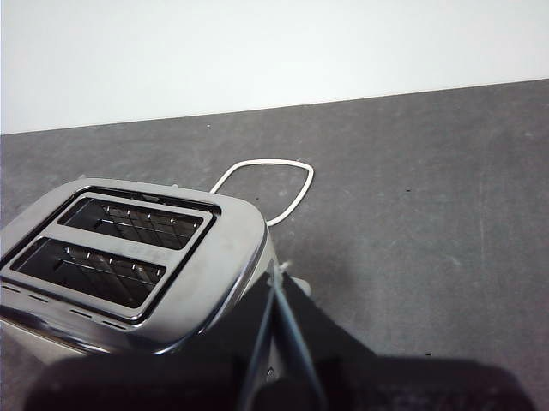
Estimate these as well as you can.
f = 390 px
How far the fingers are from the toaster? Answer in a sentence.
Measured from the fingertips, the toaster is 23.0 centimetres away.
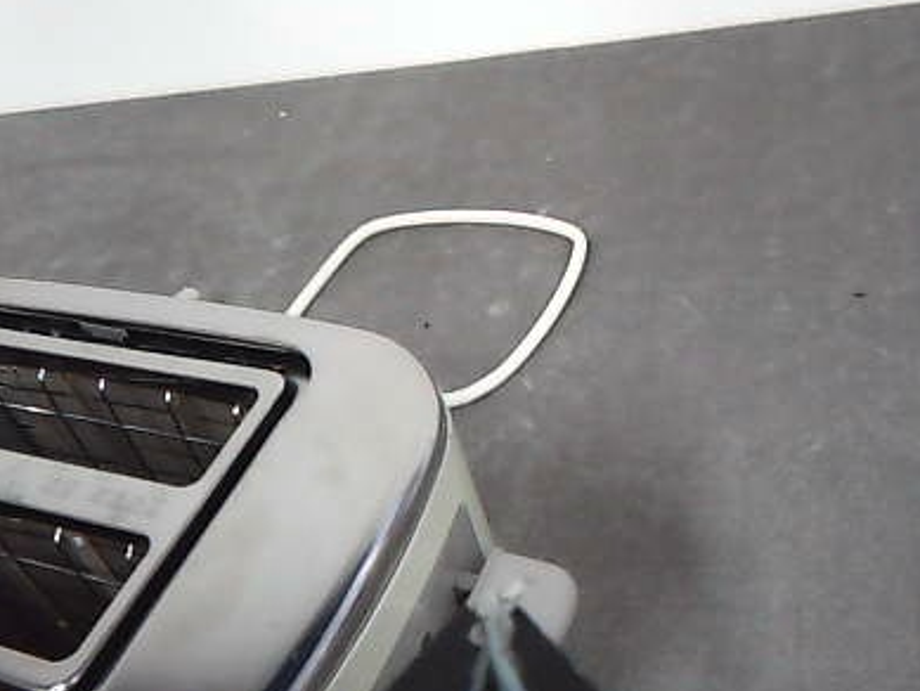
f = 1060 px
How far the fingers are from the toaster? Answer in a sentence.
Measured from the fingertips, the toaster is 19.1 centimetres away.
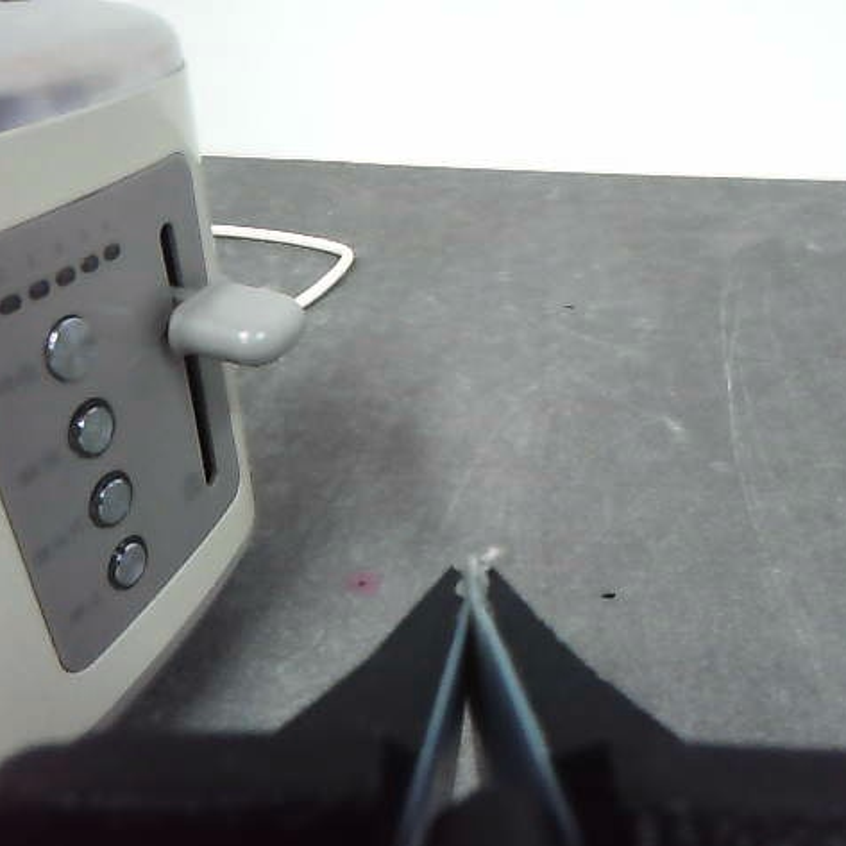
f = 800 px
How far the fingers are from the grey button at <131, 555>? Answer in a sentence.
Measured from the fingertips, the grey button at <131, 555> is 11.7 centimetres away.
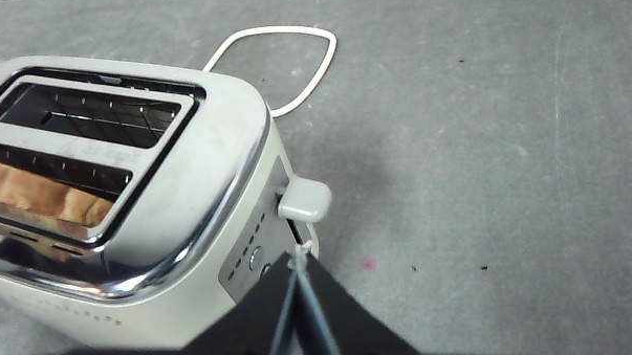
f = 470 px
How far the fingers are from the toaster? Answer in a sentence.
Measured from the fingertips, the toaster is 13.9 centimetres away.
